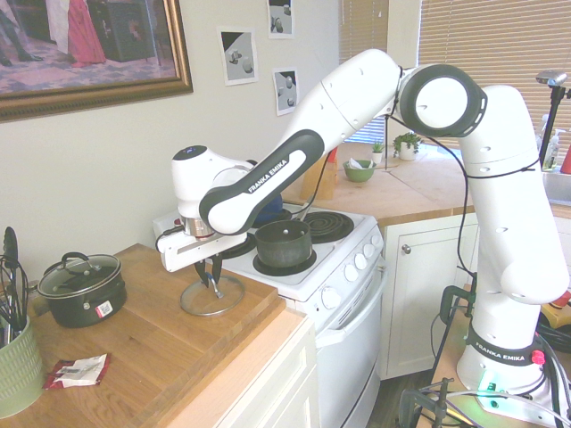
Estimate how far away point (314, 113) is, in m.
0.589
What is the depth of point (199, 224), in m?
0.734
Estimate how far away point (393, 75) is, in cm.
55.9
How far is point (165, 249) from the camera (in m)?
0.739
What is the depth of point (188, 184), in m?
0.685
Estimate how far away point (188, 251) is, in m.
0.774
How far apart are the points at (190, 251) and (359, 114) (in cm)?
45.4
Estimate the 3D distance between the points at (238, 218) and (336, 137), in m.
0.220
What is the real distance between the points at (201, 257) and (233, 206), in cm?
24.0
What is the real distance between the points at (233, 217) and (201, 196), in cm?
12.1
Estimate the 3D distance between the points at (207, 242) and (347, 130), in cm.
39.7
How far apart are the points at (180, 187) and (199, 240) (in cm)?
14.1
